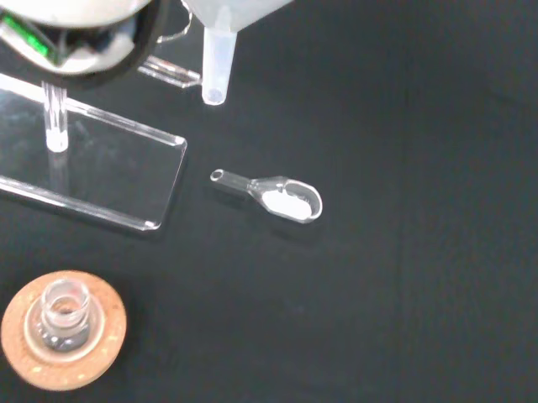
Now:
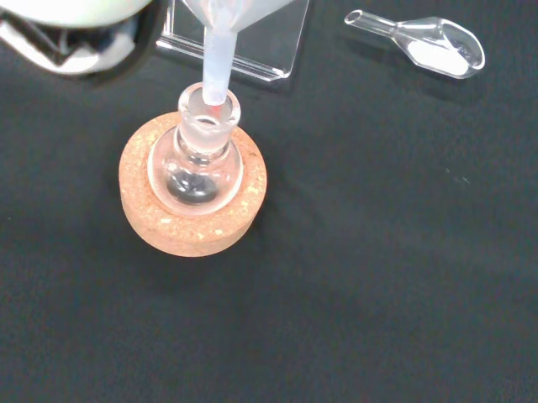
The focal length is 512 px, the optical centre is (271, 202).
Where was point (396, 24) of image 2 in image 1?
[251, 181]
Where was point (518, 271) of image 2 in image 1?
[334, 387]
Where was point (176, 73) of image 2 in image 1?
[62, 227]
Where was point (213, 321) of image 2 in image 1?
out of view
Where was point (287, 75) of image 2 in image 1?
[157, 226]
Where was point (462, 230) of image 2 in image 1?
[293, 353]
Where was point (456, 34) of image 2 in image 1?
[300, 188]
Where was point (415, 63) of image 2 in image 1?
[268, 210]
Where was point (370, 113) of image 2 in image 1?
[227, 255]
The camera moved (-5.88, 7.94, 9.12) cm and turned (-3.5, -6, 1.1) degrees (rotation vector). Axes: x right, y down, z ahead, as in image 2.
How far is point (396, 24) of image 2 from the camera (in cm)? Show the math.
Same point in image 1: (251, 181)
Lens distortion: small
Corrected for the turn = (251, 181) rotated by (3.5, 6, -1.1) degrees = (304, 149)
Shift in y = 149 - 24 = 125 px
Pixels from centre = 149 - 202 = -53 px
Depth = (focal length * move down - pixels from centre * move ahead) / shift = (512 * 7.94 - (-53) * 9.12) / 125 = (4065.28 - (-483.36)) / 125 = 4548.64 / 125 = 36.4 cm
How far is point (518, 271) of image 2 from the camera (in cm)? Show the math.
Same point in image 1: (334, 387)
Lens distortion: small
Corrected for the turn = (334, 387) rotated by (3.5, 6, -1.1) degrees = (391, 354)
Shift in x = 391 - 518 = -127 px
Pixels from centre = 391 - 271 = 120 px
Depth = (focal length * move right - pixels from centre * move ahead) / shift = (512 * (-5.88) - 120 * 9.12) / (-127) = (-3010.56 - 1094.4) / (-127) = -4104.96 / (-127) = 32.3 cm
